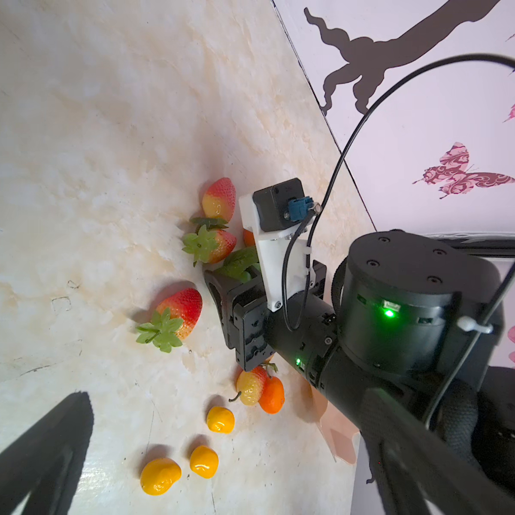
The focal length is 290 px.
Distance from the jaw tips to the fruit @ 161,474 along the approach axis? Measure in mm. 79 mm.
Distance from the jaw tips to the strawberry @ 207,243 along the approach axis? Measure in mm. 189 mm.
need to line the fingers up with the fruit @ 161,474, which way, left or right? Left.
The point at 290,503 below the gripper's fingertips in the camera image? Yes.
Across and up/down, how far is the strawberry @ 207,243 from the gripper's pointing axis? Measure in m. Left: 0.015 m / down: 0.036 m.
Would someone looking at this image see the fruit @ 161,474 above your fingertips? No.
